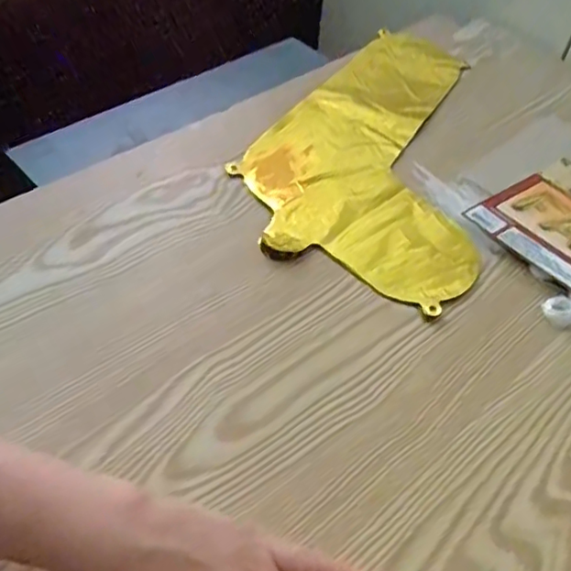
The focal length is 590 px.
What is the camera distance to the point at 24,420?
384 millimetres

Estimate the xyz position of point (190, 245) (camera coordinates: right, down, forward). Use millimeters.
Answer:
(-81, -34, 498)

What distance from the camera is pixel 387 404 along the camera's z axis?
414 millimetres

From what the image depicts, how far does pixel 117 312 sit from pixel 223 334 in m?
0.082

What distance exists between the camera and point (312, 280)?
0.484 m

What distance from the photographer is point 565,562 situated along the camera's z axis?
0.349 meters

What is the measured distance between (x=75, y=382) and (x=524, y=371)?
0.326 m

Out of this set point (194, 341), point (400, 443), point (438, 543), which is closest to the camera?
point (438, 543)

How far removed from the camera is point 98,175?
54.8 centimetres

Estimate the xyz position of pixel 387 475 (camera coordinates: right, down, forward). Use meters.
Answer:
(0.066, 0.123, 0.379)

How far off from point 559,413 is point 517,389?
0.104 ft

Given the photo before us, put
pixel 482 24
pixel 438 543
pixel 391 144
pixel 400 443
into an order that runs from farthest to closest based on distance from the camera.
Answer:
pixel 482 24 → pixel 391 144 → pixel 400 443 → pixel 438 543

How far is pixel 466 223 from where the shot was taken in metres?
0.540

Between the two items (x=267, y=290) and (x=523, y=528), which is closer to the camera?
(x=523, y=528)

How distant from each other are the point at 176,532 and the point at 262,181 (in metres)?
0.350

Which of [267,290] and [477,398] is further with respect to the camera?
[267,290]

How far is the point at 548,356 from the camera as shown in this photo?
1.476 feet

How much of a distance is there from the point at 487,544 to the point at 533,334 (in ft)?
0.577

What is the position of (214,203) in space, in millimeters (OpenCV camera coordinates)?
(-65, -75, 541)

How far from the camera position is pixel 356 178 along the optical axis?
0.577 meters

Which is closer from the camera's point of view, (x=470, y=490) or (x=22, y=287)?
(x=470, y=490)

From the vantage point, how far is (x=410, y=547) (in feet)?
1.153

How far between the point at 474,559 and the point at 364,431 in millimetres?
100
